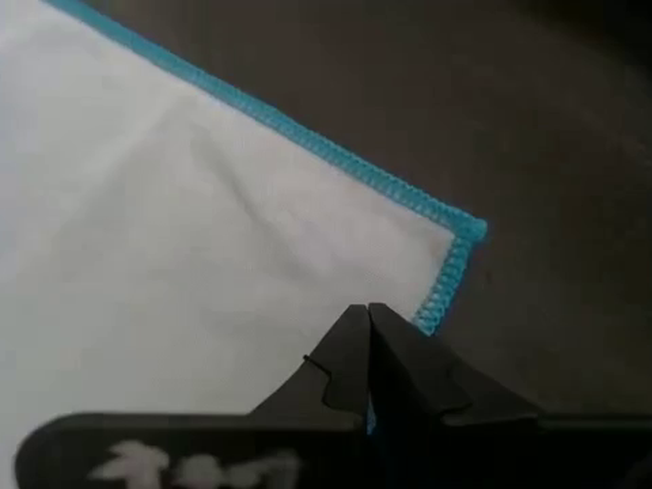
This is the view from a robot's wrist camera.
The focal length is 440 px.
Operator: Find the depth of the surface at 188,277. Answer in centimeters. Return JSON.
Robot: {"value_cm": 13.8}
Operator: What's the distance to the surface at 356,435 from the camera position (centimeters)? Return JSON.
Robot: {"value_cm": 3.4}
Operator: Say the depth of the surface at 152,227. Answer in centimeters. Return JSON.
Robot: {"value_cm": 14.1}
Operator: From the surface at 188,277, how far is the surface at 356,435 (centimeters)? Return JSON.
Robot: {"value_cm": 11.3}
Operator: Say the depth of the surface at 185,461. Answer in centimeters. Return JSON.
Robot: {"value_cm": 3.5}
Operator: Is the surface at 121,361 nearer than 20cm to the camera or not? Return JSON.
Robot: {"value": true}
